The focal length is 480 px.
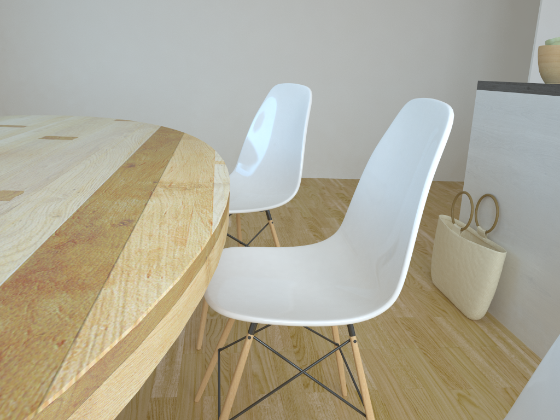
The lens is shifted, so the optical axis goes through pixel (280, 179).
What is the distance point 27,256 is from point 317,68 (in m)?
3.94

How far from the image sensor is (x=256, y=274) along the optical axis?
1.19m

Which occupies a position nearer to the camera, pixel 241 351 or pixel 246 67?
pixel 241 351

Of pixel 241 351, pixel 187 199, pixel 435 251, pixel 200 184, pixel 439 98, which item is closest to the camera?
pixel 187 199

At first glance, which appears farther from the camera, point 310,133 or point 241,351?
point 310,133

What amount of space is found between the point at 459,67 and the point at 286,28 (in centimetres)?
163

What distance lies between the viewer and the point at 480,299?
74.4 inches

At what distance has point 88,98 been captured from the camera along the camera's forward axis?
4099 millimetres

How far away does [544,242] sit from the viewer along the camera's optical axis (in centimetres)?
170

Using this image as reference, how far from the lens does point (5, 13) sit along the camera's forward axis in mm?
3875

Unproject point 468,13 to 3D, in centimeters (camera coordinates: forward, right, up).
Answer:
(434, 169, 149)

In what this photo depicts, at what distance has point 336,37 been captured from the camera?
13.9 feet

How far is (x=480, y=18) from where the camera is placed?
4.36 metres

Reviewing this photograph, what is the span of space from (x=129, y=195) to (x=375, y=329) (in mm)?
1330

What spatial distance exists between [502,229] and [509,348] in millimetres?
458

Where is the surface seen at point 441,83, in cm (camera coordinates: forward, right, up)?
(445, 149, 88)

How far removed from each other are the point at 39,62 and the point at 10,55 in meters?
0.23

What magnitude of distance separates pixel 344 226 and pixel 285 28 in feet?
10.5

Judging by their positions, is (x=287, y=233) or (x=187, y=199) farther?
(x=287, y=233)

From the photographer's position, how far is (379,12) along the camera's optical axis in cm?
424

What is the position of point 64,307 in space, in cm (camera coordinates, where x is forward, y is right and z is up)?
(43, -19, -11)

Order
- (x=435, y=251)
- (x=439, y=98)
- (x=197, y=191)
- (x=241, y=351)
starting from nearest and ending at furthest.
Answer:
(x=197, y=191)
(x=241, y=351)
(x=435, y=251)
(x=439, y=98)

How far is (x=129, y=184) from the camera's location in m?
0.88
